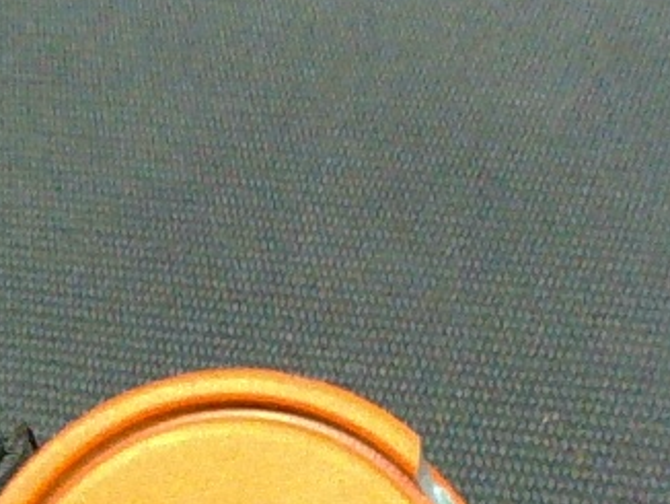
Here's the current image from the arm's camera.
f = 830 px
In the real scene, the spot at pixel [488, 46] and the spot at pixel [101, 101] are separated by 9.3 centimeters, point to point.
As for the spot at pixel [370, 23] and the spot at pixel [623, 291], the farther away is the spot at pixel [370, 23].
The distance between the lens and the spot at pixel [329, 42] is 20.3 centimeters.
Seen from the camera, the spot at pixel [101, 101] lies at a depth of 19.2 centimeters.
The spot at pixel [488, 46] has a depth from the camera of 20.3 centimeters.
